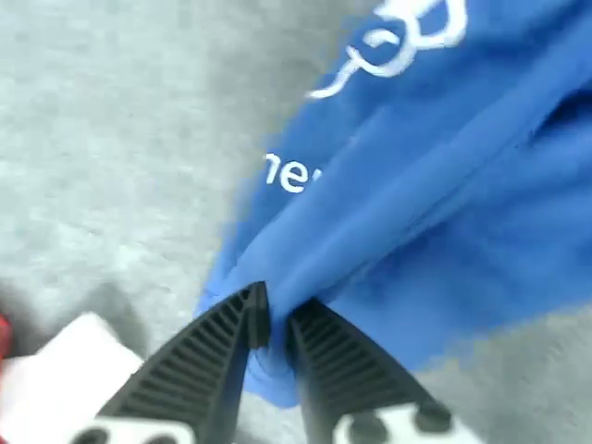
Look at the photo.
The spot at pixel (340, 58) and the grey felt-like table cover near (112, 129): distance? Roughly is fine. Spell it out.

Twelve centimetres

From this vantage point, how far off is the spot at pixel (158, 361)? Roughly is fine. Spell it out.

Nine centimetres

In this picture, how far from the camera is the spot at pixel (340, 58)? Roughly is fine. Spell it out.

Nineteen centimetres

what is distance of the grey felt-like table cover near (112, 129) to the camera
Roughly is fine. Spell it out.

Twenty-one centimetres

